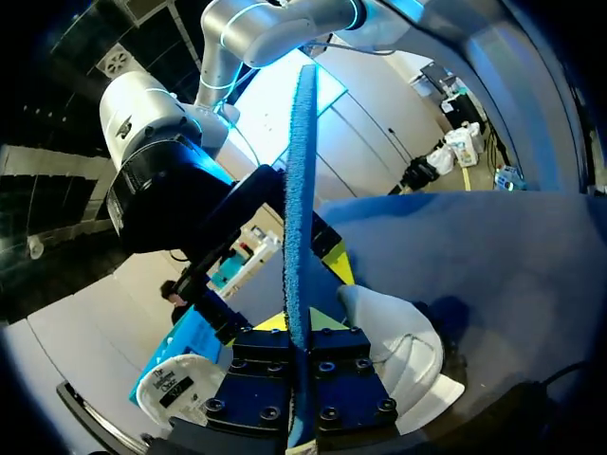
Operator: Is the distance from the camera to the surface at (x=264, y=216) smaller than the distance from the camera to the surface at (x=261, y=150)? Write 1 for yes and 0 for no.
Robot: 0
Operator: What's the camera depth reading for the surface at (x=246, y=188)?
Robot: It's 0.13 m away.
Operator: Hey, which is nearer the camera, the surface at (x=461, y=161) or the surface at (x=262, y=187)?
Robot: Should be the surface at (x=262, y=187).
